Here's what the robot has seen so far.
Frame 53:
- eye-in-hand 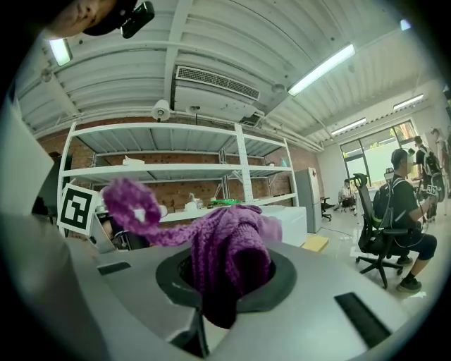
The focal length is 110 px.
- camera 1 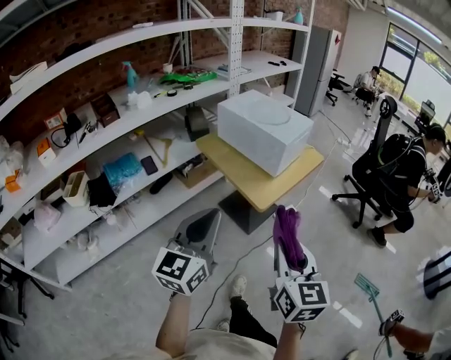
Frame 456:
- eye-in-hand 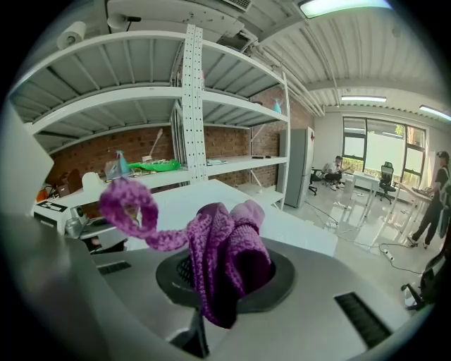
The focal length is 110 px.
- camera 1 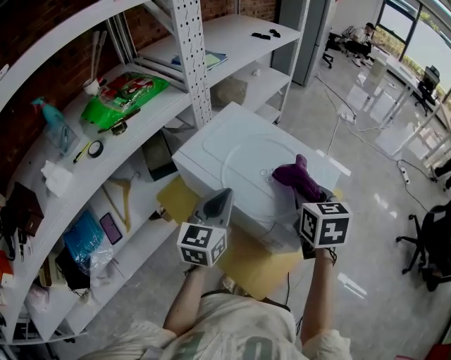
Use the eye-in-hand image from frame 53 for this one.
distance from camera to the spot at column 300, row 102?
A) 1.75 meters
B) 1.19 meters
A) 1.75 meters
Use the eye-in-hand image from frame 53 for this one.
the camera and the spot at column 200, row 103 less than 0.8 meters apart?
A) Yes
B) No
B) No
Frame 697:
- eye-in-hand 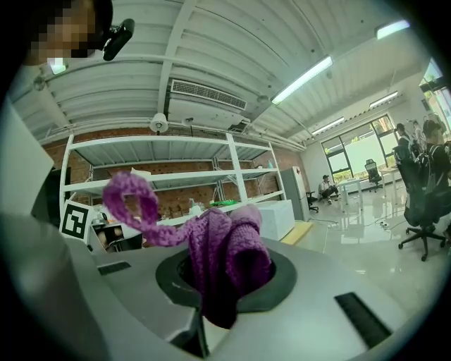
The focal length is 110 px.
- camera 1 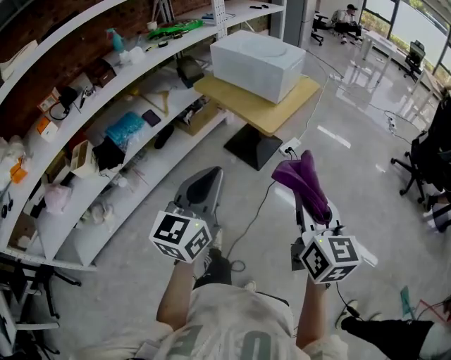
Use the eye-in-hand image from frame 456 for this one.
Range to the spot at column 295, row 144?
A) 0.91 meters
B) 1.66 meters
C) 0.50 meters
B) 1.66 meters
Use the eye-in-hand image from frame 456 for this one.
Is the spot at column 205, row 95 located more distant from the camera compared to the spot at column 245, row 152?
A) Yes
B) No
B) No
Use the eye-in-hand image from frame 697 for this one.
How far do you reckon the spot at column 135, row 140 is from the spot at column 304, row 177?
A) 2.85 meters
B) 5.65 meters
B) 5.65 meters
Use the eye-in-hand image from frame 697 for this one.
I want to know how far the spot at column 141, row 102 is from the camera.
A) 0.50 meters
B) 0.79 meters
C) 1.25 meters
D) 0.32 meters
C) 1.25 meters
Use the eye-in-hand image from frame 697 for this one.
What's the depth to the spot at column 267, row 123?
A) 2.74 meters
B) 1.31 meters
A) 2.74 meters
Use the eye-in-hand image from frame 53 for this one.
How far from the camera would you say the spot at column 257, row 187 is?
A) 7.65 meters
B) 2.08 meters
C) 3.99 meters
B) 2.08 meters
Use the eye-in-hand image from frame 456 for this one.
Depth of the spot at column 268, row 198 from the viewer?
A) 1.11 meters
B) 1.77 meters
A) 1.11 meters
